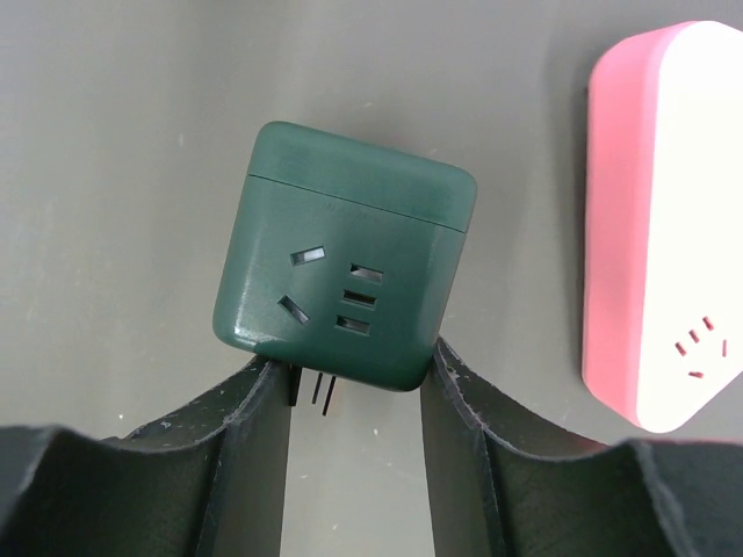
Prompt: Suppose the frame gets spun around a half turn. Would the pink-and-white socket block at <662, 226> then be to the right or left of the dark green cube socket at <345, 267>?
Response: left

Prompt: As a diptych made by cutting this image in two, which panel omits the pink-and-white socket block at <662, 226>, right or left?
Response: left

